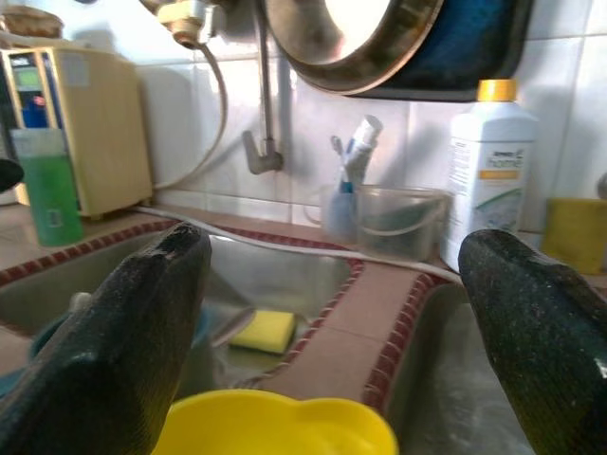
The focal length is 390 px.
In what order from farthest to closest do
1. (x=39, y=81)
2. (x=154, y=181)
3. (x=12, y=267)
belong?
(x=154, y=181) > (x=39, y=81) > (x=12, y=267)

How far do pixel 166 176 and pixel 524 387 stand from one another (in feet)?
2.599

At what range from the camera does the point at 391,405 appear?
0.973ft

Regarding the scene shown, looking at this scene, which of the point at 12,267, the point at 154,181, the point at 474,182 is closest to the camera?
the point at 474,182

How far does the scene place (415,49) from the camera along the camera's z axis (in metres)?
0.458

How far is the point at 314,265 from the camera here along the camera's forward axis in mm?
570

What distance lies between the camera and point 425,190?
55.0cm

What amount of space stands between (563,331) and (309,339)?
1.013 feet

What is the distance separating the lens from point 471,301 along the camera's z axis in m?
0.093

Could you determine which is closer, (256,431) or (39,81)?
(256,431)

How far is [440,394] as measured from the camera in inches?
16.99

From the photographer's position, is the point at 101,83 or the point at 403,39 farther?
the point at 101,83

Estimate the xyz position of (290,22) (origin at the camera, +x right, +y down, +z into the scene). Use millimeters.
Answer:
(-17, -276, 523)

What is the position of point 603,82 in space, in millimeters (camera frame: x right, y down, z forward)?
(352, -164, 444)

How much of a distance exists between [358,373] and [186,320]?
0.252 metres

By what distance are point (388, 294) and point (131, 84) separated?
60.3 centimetres

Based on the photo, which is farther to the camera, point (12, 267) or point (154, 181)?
point (154, 181)

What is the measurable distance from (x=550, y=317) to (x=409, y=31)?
0.464m

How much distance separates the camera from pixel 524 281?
7.3 cm

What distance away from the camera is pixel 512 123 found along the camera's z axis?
416mm

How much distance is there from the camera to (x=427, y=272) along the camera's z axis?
480 mm

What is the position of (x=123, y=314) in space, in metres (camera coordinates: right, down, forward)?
(-0.029, 0.015, 0.061)
